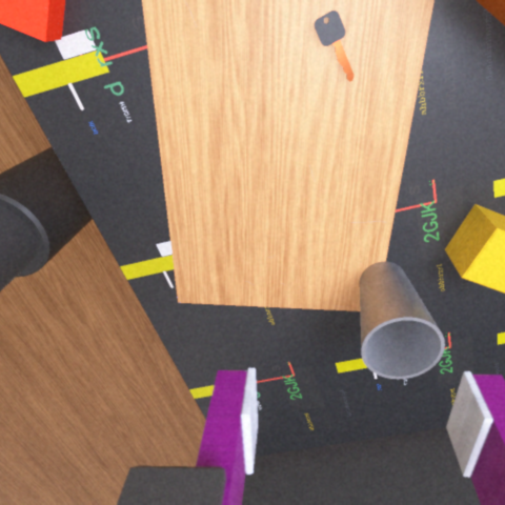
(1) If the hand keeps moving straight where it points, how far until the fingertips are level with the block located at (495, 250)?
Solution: 22.2 cm
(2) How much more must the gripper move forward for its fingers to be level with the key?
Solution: 27.2 cm
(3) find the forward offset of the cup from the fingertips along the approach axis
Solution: 21.5 cm
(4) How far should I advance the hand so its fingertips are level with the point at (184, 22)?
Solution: 27.6 cm
